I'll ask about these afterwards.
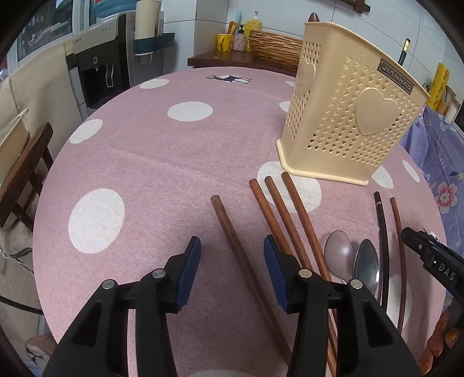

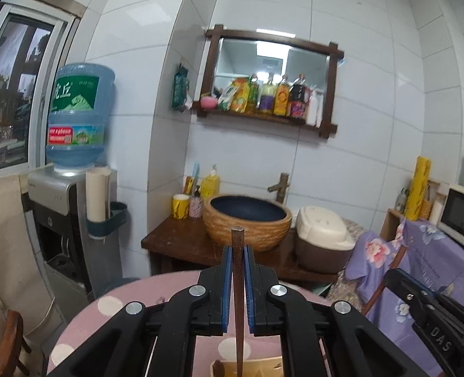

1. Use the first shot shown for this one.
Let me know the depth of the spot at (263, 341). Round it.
9 cm
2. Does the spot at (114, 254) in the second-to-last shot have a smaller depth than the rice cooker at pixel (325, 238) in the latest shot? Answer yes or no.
yes
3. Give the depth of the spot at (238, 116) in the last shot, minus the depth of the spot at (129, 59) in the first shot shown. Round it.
61 cm
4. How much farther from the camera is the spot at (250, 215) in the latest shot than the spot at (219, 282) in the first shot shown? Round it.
89 cm
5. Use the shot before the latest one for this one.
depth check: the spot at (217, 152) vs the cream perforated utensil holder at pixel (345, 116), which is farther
the spot at (217, 152)
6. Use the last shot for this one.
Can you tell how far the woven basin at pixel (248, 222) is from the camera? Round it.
71 cm
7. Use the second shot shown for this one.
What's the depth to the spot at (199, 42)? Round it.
91 cm
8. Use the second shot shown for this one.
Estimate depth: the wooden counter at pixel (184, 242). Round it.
80 cm
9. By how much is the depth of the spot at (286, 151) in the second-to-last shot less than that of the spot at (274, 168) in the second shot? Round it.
90 cm
